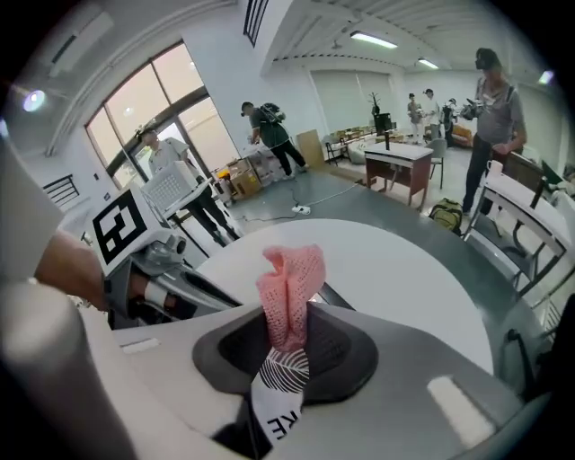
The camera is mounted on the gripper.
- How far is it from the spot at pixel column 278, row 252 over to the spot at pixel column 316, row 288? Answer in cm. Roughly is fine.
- About 4 centimetres apart.
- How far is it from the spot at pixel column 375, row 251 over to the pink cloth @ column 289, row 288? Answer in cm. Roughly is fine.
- About 15 centimetres apart.
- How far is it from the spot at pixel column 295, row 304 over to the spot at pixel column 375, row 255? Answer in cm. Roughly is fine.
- About 15 centimetres apart.
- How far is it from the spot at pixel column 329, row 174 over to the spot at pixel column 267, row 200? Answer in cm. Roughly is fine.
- About 117 centimetres apart.
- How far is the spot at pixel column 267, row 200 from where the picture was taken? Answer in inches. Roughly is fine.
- 89 inches.
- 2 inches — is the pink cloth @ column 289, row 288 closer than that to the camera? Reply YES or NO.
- NO.
